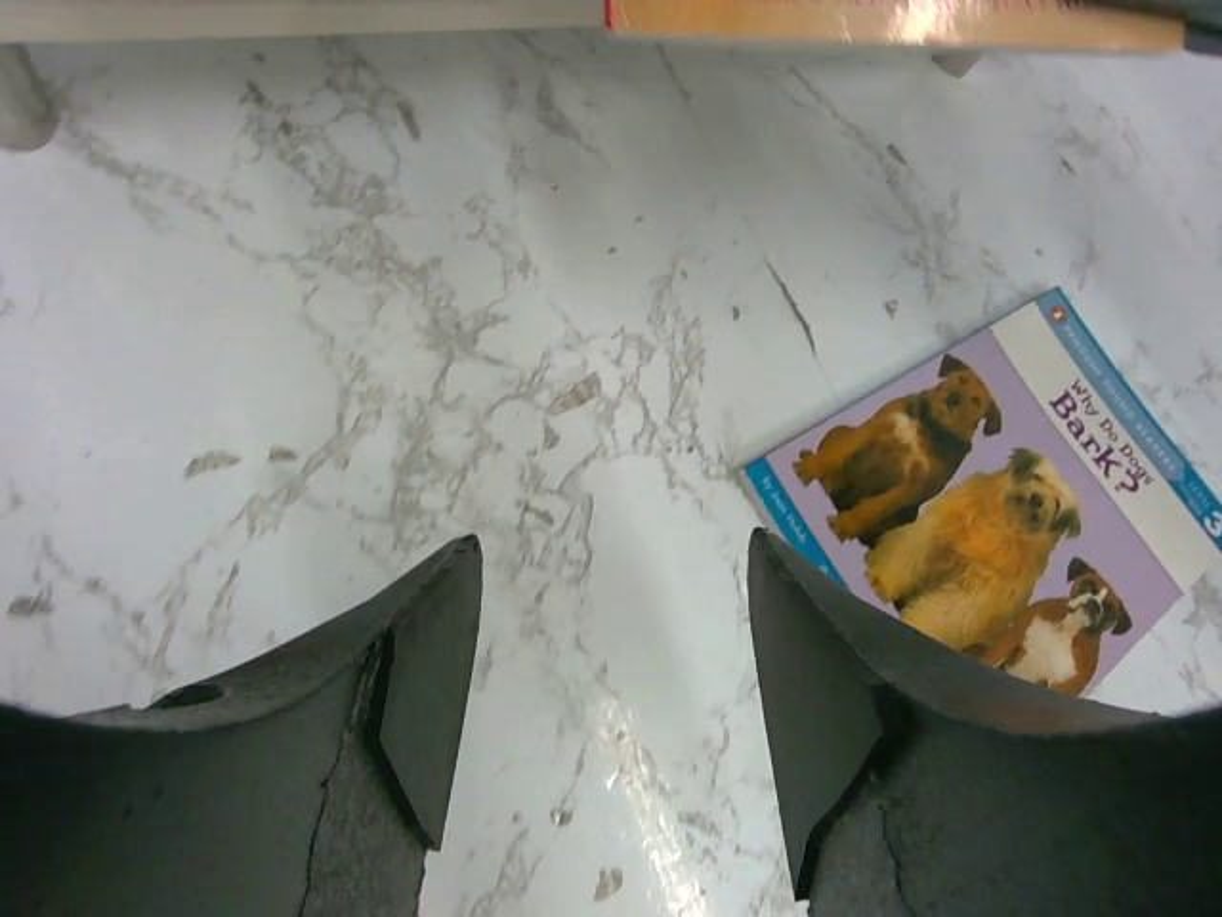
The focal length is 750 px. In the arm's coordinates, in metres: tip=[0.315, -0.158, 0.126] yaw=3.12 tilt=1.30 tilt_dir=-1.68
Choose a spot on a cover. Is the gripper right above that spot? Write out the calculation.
Cover: pixel (1159, 33)
Spot straight below the gripper: (517, 647)
Error right in the image ~ 0.109 m
Error up in the image ~ 0.112 m
Image right, in the arm's axes = (cos(yaw), sin(yaw)) = (cos(3.12), sin(3.12)) = (-1.000, 0.022)
Image up, in the arm's axes = (-sin(yaw), cos(yaw)) = (-0.022, -1.000)
Move = error right * image right + error up * image up = 0.109 * (-1.000, 0.022) + 0.112 * (-0.022, -1.000) = (-0.111, -0.110) m
Target = tip + move = (0.315, -0.158) + (-0.111, -0.110) = (0.204, -0.268) m
Length of the move = sqrt((-0.111)**2 + (-0.110)**2) = 0.156 m
Lined up (within 0.02 m)? 0.156 >= 0.02, so no
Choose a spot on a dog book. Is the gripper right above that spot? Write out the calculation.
Dog book: pixel (999, 497)
Spot straight below the gripper: (517, 647)
Error right in the image ~ 0.210 m
Error up in the image ~ 0.075 m
Image right, in the arm's axes = (cos(yaw), sin(yaw)) = (cos(3.12), sin(3.12)) = (-1.000, 0.022)
Image up, in the arm's axes = (-sin(yaw), cos(yaw)) = (-0.022, -1.000)
Move = error right * image right + error up * image up = 0.210 * (-1.000, 0.022) + 0.075 * (-0.022, -1.000) = (-0.212, -0.070) m
Target = tip + move = (0.315, -0.158) + (-0.212, -0.070) = (0.103, -0.228) m
Length of the move = sqrt((-0.212)**2 + (-0.070)**2) = 0.223 m
Lined up (within 0.02 m)? 0.223 >= 0.02, so no
